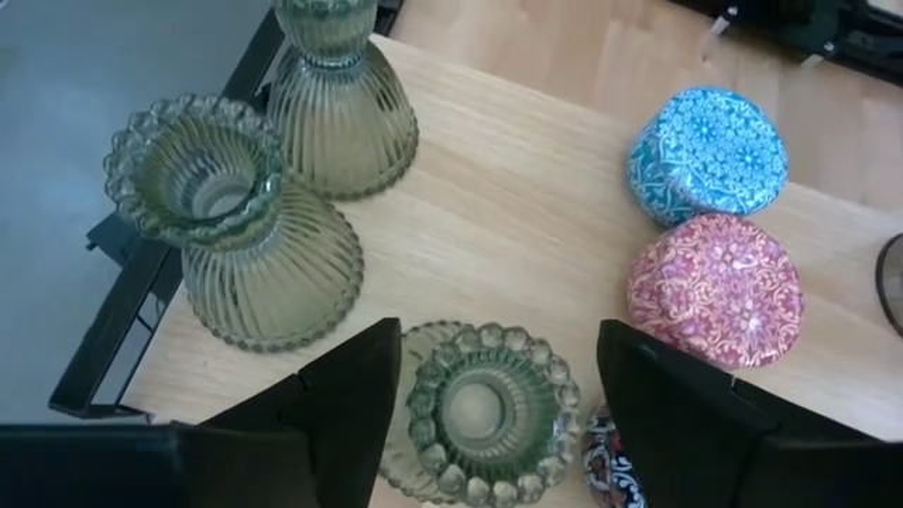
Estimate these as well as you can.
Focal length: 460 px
Aligning the claw with the blue round holder near (707, 153) in the gripper's own frame takes 3.8 inches right and 1.3 inches up.
Aligning the claw with the olive-green bell-shaped holder near (491, 414) in the gripper's own frame takes 0.1 inches left and 0.6 inches down.
The fingertips would come level with the blue round holder near (707, 153) after a forward move of 4.0 inches.
Along where the gripper points, the separation between its tips and the pink round holder near (716, 288) is 2.5 inches.
To center on the pink round holder near (716, 288), the arm must translate right.
The image puts the olive-green bell-shaped holder near (491, 414) at a depth of 4.2 inches.
